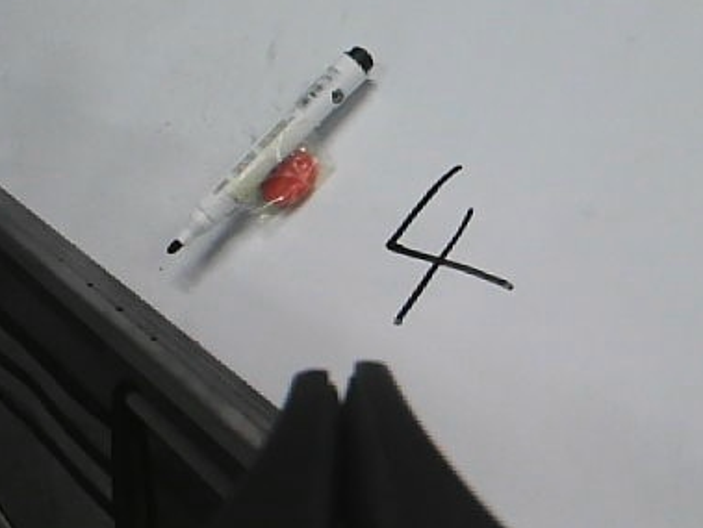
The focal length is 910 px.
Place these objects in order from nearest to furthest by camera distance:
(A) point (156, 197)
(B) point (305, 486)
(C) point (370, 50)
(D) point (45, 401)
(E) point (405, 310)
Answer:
1. (B) point (305, 486)
2. (E) point (405, 310)
3. (C) point (370, 50)
4. (A) point (156, 197)
5. (D) point (45, 401)

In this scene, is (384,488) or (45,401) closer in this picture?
(384,488)

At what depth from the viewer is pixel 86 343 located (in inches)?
20.36

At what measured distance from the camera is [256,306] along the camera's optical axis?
41.3 centimetres

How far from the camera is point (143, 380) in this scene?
45.8 cm

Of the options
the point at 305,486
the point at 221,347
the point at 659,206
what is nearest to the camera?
the point at 305,486

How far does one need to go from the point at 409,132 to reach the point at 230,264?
10.6 cm

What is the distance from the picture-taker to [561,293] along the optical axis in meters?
0.34

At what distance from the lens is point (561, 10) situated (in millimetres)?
391

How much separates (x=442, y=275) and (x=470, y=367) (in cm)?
4.2

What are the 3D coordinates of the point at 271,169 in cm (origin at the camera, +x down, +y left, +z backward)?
(-4.5, 3.8, -42.9)

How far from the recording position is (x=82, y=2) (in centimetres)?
60.4

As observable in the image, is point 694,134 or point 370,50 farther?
point 370,50

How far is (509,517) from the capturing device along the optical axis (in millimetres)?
317

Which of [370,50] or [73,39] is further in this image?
[73,39]

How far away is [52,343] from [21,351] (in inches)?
3.68

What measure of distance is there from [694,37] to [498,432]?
171mm

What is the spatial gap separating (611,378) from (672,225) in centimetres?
6.0

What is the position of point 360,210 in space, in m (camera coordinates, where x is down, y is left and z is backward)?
(-0.024, -0.004, -0.405)

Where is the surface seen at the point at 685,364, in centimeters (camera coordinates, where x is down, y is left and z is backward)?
(3.3, -11.0, -30.5)

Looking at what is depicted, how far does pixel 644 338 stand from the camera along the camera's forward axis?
316 millimetres

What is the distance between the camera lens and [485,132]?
15.22 inches

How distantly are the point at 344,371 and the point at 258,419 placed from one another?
0.04 meters
